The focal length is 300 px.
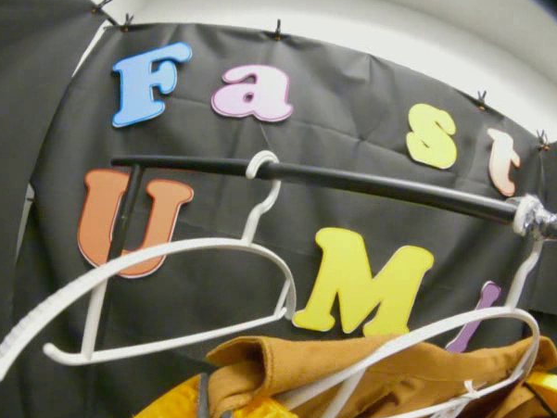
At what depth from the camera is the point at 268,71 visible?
0.768 meters

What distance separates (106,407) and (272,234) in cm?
66.8

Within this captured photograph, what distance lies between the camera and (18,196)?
0.535m

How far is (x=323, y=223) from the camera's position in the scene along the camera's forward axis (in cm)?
68.1

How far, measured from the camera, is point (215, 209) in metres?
0.668

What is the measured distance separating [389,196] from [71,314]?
2.403ft

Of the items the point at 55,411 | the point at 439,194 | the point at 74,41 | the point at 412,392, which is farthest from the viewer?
the point at 74,41

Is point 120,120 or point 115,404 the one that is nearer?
point 115,404

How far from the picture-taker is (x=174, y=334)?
569 millimetres

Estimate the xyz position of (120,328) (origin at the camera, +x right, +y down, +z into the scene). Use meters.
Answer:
(-0.351, 0.304, 0.546)

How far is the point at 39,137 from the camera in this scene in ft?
1.888

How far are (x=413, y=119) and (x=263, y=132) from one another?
462 mm

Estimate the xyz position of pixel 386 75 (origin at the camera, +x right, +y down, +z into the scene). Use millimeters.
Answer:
(369, -490, 823)

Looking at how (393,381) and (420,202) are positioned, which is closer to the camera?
(393,381)

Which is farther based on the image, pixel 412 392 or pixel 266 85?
pixel 266 85

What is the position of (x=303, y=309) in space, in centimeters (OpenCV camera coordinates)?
(6.3, 25.1, 63.1)

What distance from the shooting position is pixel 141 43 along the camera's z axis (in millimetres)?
733

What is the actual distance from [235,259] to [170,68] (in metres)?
0.624

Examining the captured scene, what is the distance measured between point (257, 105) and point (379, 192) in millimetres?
614

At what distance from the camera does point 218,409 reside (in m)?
0.090

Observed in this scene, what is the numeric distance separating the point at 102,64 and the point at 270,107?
0.536 metres

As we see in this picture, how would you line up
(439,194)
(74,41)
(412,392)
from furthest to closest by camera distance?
(74,41), (439,194), (412,392)

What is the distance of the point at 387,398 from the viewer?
0.154 meters
